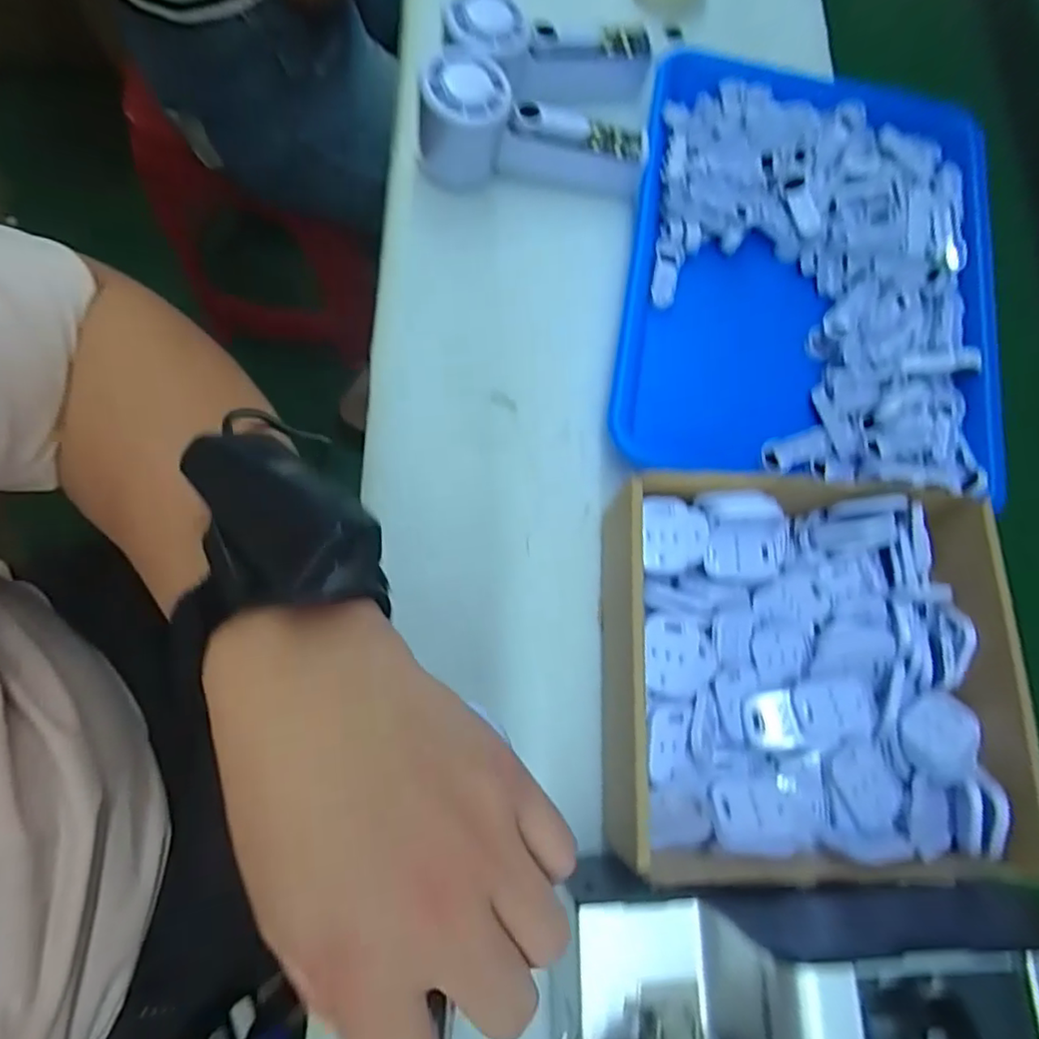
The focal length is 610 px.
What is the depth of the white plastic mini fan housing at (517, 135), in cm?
40.9
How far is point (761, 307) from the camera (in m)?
0.399
